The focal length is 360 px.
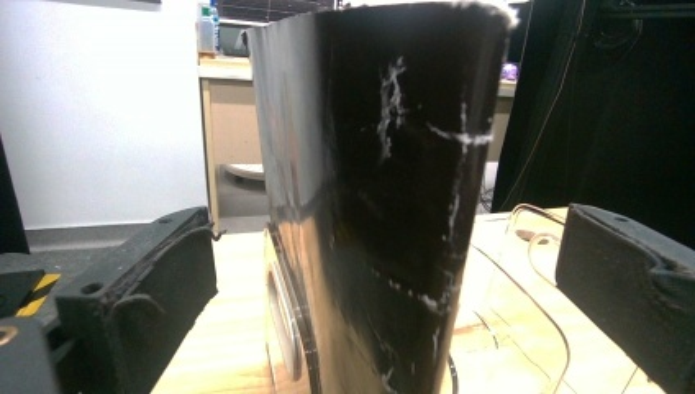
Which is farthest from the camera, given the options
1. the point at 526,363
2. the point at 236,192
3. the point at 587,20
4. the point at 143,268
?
the point at 236,192

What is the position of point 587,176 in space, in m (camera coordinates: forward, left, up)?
(1.541, -1.045, 0.091)

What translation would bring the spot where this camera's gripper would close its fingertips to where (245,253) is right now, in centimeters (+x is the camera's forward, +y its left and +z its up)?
(34.8, 14.3, -6.6)

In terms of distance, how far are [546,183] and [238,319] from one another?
162.1cm

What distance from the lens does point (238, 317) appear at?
1.187 ft

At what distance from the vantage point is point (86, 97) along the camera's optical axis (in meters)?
1.246

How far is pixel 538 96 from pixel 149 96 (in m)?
1.550

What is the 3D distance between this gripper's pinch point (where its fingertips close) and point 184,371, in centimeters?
27.7

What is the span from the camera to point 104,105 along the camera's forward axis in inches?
50.09

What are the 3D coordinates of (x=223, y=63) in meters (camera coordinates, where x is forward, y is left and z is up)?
(1.344, 0.471, 0.508)

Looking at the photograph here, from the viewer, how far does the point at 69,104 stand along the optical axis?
124.0 centimetres

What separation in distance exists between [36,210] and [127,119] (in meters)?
0.512

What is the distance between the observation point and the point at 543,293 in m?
0.316

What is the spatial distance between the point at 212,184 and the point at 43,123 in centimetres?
59.9

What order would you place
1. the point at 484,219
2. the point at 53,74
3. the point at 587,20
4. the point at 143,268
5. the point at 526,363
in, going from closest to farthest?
the point at 143,268 → the point at 526,363 → the point at 484,219 → the point at 53,74 → the point at 587,20

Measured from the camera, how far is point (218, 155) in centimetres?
147.9

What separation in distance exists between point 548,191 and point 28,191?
2.141 m

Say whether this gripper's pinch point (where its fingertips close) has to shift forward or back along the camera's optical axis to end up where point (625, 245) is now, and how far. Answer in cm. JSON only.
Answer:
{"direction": "back", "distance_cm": 4.4}

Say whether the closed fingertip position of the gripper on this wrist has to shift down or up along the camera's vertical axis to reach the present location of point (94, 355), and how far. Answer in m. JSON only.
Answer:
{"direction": "down", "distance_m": 0.018}

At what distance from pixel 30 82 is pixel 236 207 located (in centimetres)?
91.1

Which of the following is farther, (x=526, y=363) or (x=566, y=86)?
(x=566, y=86)

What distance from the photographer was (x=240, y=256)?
455 mm

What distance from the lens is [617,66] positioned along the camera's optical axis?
1385 mm

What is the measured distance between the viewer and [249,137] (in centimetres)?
148.1

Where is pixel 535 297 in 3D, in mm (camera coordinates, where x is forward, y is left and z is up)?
(324, -171, -92)

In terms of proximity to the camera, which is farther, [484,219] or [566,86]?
[566,86]

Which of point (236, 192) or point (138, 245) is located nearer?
point (138, 245)
